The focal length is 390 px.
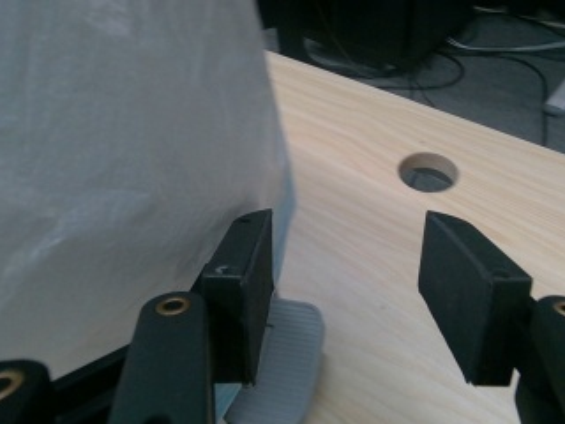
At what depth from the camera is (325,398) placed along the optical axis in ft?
0.698

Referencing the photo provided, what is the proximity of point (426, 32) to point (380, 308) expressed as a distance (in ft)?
5.333

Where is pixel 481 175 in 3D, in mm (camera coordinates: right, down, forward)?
(165, -30, 308)

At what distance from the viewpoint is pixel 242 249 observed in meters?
0.081

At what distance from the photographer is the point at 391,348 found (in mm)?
225

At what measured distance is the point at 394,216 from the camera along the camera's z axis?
0.957ft

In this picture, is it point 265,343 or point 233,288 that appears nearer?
point 233,288

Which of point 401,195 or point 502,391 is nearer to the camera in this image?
point 502,391

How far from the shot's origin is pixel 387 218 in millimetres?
292

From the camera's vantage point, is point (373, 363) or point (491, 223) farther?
point (491, 223)

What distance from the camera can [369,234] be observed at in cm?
28.4

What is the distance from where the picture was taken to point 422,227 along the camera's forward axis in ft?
0.923

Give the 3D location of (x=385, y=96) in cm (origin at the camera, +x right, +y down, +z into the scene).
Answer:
(11.0, -12.3, 40.0)

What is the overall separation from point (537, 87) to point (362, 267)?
166.2 cm

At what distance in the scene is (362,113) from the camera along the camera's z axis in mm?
383

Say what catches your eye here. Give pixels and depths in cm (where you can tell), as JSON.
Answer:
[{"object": "liner", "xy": [97, 177]}, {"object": "grey foot pedal", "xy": [285, 354], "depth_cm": 20.2}]

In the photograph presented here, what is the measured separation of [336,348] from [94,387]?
18.5 cm

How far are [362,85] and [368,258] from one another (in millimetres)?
229
